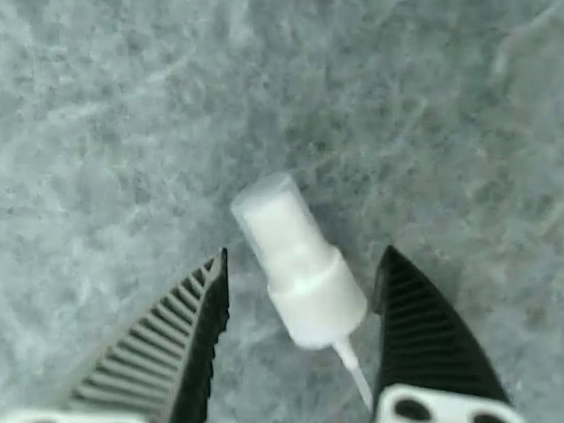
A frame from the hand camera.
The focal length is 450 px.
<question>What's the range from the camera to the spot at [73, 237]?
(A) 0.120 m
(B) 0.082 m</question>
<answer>(A) 0.120 m</answer>
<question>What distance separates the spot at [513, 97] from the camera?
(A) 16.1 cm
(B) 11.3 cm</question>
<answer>(B) 11.3 cm</answer>
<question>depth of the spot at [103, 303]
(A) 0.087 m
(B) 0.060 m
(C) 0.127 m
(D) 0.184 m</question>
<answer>(C) 0.127 m</answer>
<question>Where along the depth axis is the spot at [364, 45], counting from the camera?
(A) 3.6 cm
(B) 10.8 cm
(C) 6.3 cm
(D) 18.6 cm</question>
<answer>(B) 10.8 cm</answer>
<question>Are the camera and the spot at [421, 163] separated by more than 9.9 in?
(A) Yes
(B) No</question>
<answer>(B) No</answer>
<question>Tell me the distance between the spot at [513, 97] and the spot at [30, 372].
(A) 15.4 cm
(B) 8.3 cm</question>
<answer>(A) 15.4 cm</answer>
